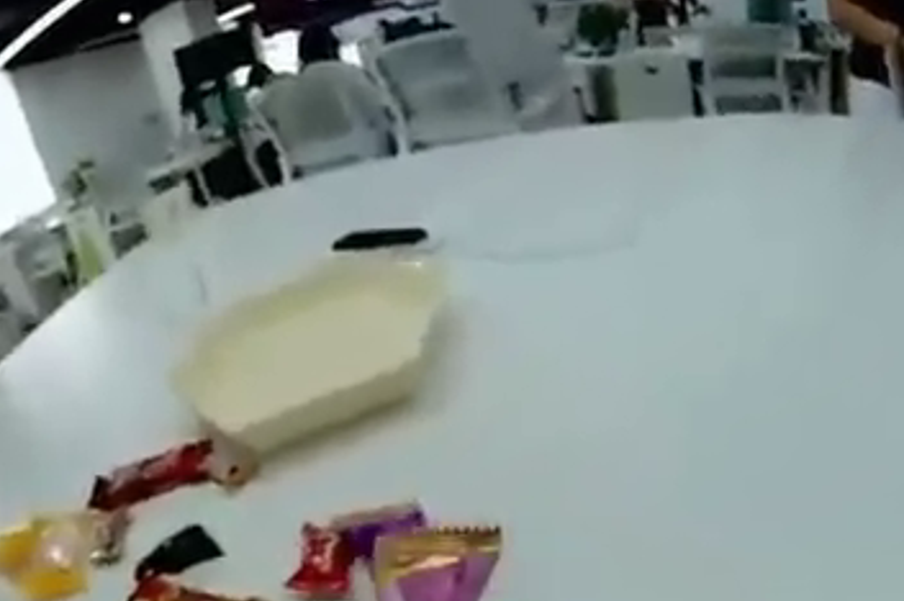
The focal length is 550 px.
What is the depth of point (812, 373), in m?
0.261
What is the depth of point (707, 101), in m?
2.253
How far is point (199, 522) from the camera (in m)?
0.283
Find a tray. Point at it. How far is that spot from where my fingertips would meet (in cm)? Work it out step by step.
Where the fingertips would meet: at (491, 595), depth: about 12.8 cm
Tray: at (324, 350), depth: about 39.8 cm
Forward = object depth - fingertip depth = 39.8 - 12.8 = 27.0 cm
Right of the fingertips: about -10.1 cm
Down from the fingertips: about -7.2 cm
Distance = sqrt(forward^2 + right^2 + down^2) = sqrt(27.0^2 + (-10.1)^2 + (-7.2)^2) = 29.7 cm
